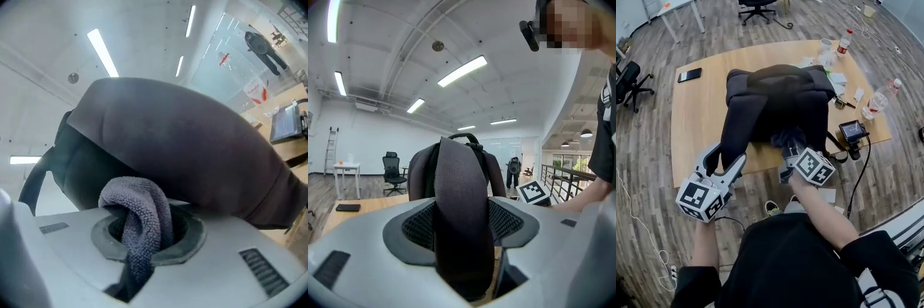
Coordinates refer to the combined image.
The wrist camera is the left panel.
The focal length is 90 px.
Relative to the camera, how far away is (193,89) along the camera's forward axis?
4.749 meters

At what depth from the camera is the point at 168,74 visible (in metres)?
4.168

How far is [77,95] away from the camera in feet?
5.869

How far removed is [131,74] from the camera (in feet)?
9.104

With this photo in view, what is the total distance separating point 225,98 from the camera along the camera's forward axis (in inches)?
145.07

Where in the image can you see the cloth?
[137, 216]

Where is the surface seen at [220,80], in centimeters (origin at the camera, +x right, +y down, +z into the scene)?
(323.0, -352.2, 309.2)

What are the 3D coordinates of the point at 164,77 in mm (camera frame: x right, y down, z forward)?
(625, -4310, 4255)

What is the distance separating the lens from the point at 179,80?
4.315m

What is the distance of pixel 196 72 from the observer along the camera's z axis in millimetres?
3650

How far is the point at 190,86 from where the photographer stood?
15.369ft
